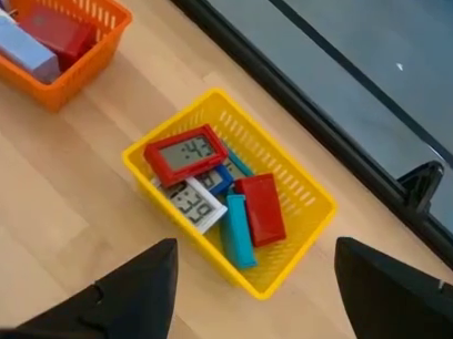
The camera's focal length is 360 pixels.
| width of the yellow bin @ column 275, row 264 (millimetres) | 153 |
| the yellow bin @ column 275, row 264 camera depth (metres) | 0.297 |
